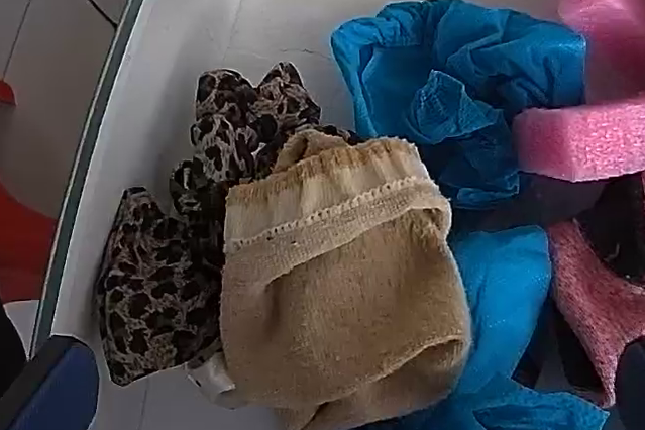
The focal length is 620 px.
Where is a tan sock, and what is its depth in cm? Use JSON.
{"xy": [345, 321], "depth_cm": 15.6}
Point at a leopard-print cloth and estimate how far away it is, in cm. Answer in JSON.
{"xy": [159, 261], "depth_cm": 18.4}
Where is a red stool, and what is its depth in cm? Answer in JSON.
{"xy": [14, 234], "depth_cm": 61.0}
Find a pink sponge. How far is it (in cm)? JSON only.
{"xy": [580, 143], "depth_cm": 17.4}
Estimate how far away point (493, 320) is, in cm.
17.2
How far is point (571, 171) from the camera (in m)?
0.174
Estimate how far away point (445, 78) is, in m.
0.216
